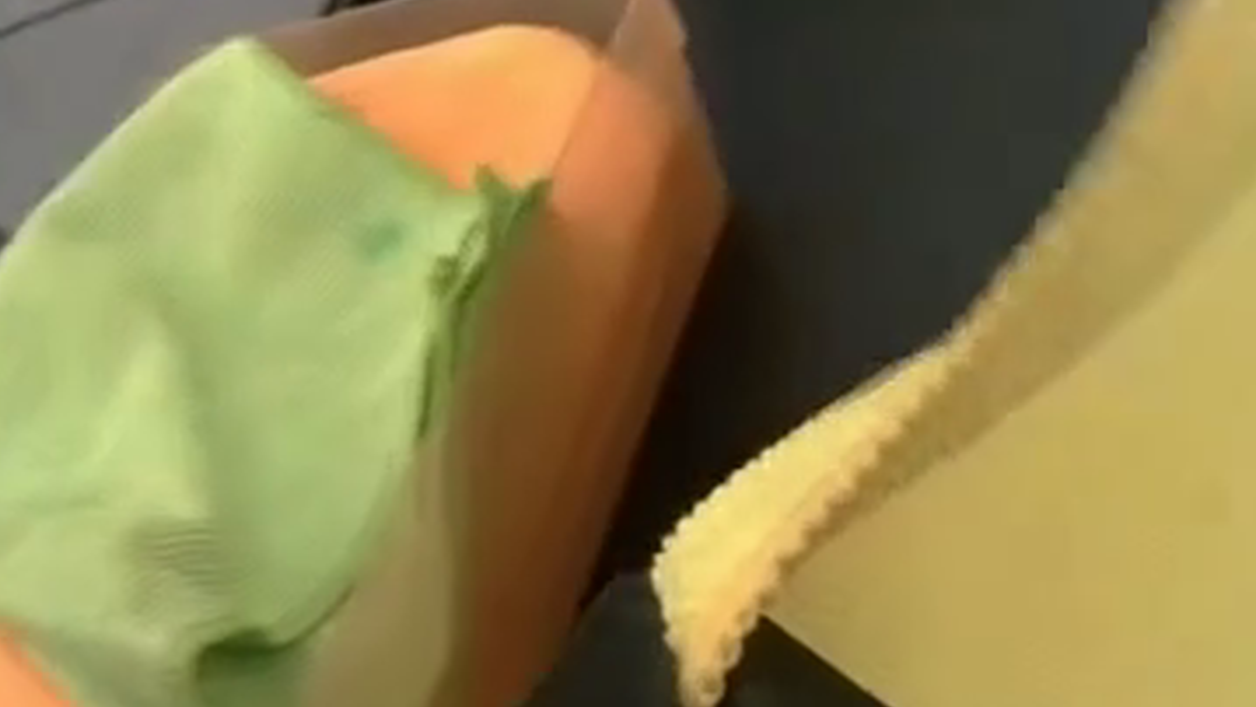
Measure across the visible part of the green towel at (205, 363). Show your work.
Actual size ≈ 13.1 cm
Endpoints: (46, 668), (339, 110)
Size in pixels = √((339 - 46)² + (668 - 110)²) = 630 px
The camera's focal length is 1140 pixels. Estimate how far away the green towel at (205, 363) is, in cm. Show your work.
Depth = focal length · actual size / size in pixels = 1140 · 13.1 / 630 = 23.7 cm
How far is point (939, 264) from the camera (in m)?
0.246
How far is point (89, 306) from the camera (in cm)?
25.6
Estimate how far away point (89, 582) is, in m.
0.197
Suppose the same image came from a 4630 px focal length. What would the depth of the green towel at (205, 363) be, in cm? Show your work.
Depth = focal length · actual size / size in pixels = 4630 · 13.1 / 630 = 96.3 cm
